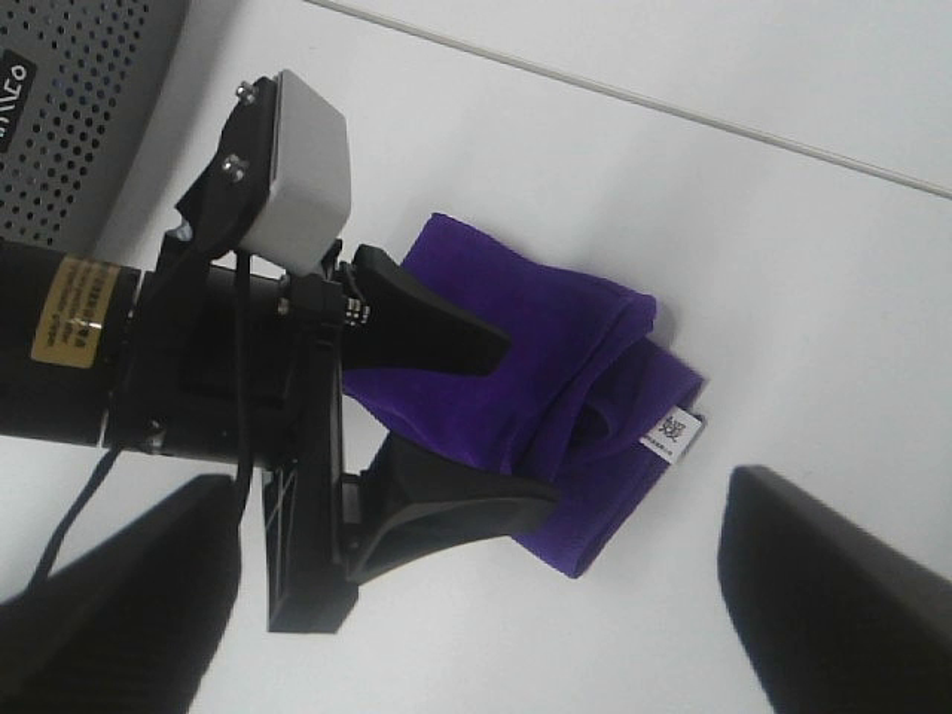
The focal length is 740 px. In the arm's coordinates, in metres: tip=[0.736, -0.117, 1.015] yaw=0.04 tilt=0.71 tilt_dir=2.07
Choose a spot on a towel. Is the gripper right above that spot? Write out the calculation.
Towel: at (580, 387)
Spot straight below the gripper: (658, 530)
Offset right in the picture ~ -0.029 m
Offset up in the picture ~ 0.067 m
Picture right, in the arm's axes = (cos(yaw), sin(yaw)) = (cos(0.04), sin(0.04)) = (0.999, 0.040)
Picture up, in the arm's axes = (-sin(yaw), cos(yaw)) = (-0.040, 0.999)
Move = offset right * picture right + offset up * picture up = -0.029 * (0.999, 0.040) + 0.067 * (-0.040, 0.999) = (-0.032, 0.066) m
New position = tip + move = (0.736, -0.117) + (-0.032, 0.066) = (0.704, -0.051) m
Distance to move = sqrt((-0.032)**2 + 0.066**2) = 0.073 m
Lined up (within 0.02 m)? 0.073 >= 0.02, so no
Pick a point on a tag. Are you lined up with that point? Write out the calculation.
Tag: at (673, 435)
Spot straight below the gripper: (658, 530)
Offset right in the picture ~ 0.012 m
Offset up in the picture ~ 0.045 m
Picture right, in the arm's axes = (cos(yaw), sin(yaw)) = (cos(0.04), sin(0.04)) = (0.999, 0.040)
Picture up, in the arm's axes = (-sin(yaw), cos(yaw)) = (-0.040, 0.999)
Move = offset right * picture right + offset up * picture up = 0.012 * (0.999, 0.040) + 0.045 * (-0.040, 0.999) = (0.010, 0.045) m
New position = tip + move = (0.736, -0.117) + (0.010, 0.045) = (0.746, -0.072) m
Distance to move = sqrt(0.010**2 + 0.045**2) = 0.046 m
Lined up (within 0.02 m)? 0.046 >= 0.02, so no
